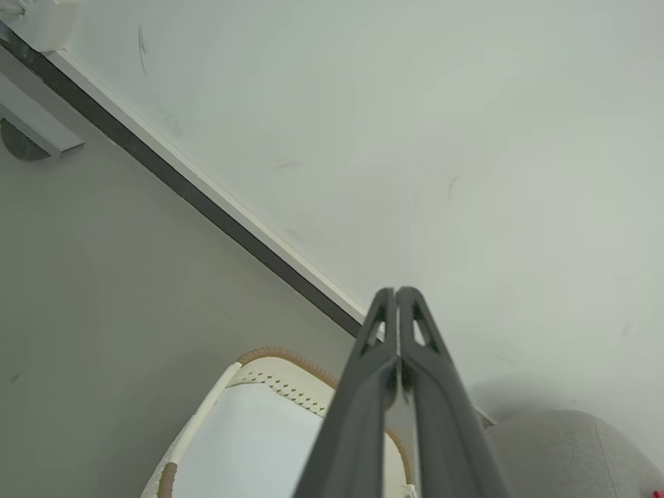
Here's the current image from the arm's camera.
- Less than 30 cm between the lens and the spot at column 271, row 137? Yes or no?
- No
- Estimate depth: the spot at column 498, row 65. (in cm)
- About 45.9 cm
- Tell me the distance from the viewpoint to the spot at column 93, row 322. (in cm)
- About 51.1 cm
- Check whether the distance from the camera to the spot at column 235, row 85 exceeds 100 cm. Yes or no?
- No
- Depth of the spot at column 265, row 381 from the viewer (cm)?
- About 50.7 cm
